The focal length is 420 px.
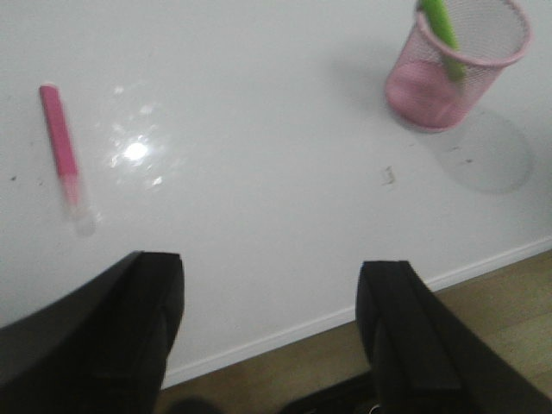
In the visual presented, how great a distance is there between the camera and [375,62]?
1.398 ft

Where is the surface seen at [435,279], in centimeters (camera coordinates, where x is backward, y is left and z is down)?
(-34.1, -12.7, 7.3)

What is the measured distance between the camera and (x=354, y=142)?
1.271ft

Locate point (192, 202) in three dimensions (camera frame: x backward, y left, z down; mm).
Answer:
(-354, 70, 12)

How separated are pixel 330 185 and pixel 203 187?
0.362 ft

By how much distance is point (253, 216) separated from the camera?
353 mm

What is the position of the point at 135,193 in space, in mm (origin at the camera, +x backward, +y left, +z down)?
(-354, 118, 5)

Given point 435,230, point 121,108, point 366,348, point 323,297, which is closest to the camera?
point 366,348

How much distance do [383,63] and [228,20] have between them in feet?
0.54

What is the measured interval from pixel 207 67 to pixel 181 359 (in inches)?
10.29

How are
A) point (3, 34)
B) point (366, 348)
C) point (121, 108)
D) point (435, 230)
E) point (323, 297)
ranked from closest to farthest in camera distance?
point (366, 348) < point (323, 297) < point (435, 230) < point (121, 108) < point (3, 34)

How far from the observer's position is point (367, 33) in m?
0.44

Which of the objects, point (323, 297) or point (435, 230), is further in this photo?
point (435, 230)

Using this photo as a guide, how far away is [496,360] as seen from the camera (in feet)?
0.25

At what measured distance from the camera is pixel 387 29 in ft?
1.46

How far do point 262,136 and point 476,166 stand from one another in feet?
0.64

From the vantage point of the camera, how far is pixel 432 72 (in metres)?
0.34

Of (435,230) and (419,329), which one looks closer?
(419,329)

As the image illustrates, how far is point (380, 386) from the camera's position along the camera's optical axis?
91 mm

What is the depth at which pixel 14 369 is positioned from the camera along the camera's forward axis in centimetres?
6.5

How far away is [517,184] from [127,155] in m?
0.34

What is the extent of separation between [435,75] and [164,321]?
1.015ft
